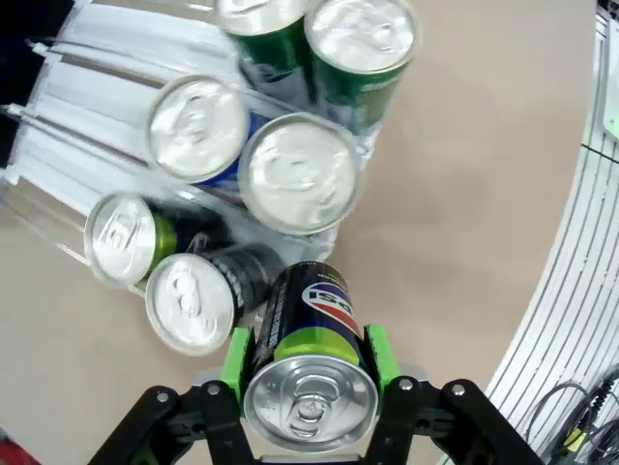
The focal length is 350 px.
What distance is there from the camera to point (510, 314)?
0.937 ft

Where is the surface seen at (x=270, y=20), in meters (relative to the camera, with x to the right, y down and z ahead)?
(-0.019, -0.100, 0.141)

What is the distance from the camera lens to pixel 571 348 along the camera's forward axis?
41.6 cm

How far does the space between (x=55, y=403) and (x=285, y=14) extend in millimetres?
481

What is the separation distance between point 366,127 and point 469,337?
20.8 cm

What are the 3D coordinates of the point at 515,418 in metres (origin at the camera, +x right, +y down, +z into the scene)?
(0.323, 0.287, 0.425)

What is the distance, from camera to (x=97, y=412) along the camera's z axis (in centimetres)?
31.5

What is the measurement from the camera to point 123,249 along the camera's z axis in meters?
0.169

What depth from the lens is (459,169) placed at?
280 millimetres

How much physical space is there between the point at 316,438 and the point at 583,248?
50.2 centimetres

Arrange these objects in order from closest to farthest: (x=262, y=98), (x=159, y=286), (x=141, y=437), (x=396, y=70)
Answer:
1. (x=141, y=437)
2. (x=396, y=70)
3. (x=159, y=286)
4. (x=262, y=98)

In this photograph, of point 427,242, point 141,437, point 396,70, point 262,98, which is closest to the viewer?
point 141,437

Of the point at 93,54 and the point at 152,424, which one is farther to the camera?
the point at 93,54

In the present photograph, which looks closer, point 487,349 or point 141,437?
point 141,437

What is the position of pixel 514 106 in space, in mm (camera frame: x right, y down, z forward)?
(191, -121, 273)

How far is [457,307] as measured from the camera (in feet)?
0.945

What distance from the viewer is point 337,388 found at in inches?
4.33

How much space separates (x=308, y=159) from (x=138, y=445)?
0.123m

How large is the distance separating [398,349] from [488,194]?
160 millimetres

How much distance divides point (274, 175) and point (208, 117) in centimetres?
4.1

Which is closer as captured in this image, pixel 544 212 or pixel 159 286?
pixel 159 286

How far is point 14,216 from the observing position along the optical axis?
0.993 feet

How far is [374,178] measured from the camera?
28.4 cm
